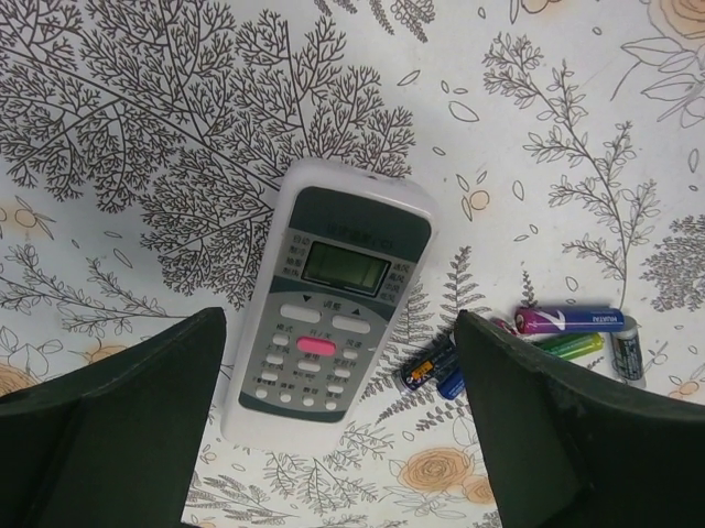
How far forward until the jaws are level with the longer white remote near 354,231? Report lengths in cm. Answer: around 1.6 cm
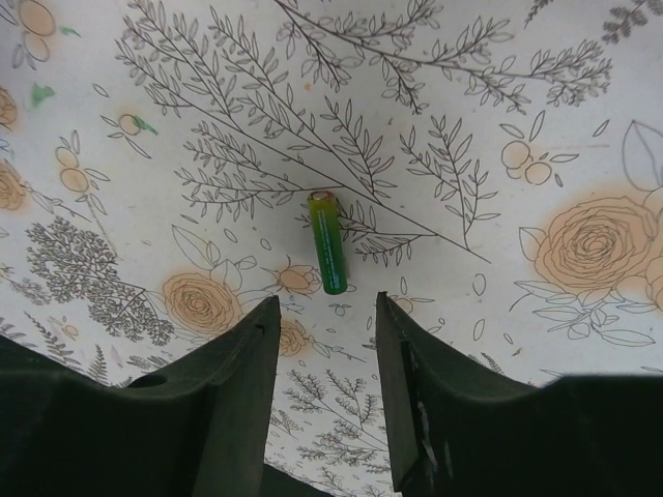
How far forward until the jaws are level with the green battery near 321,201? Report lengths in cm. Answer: around 3.0 cm
